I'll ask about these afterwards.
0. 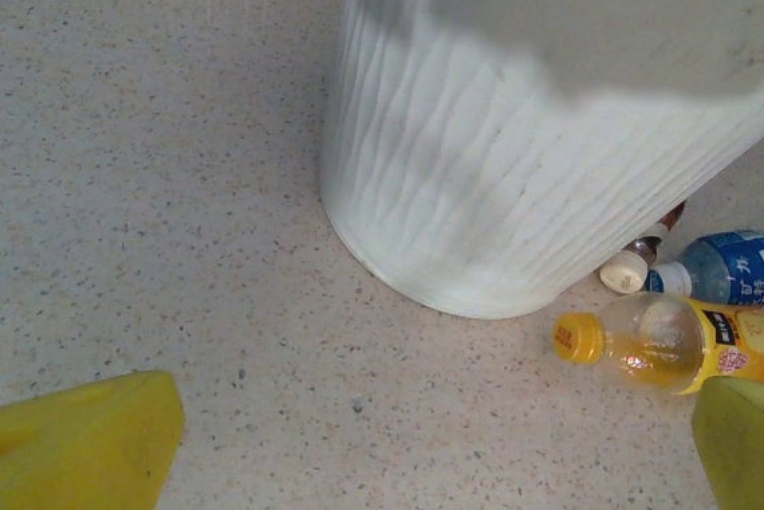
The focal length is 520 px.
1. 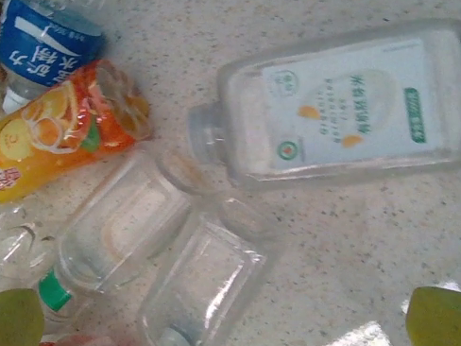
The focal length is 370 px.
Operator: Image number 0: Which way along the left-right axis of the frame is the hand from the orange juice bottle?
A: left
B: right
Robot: A: left
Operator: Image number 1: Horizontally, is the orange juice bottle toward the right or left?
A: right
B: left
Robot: B: left
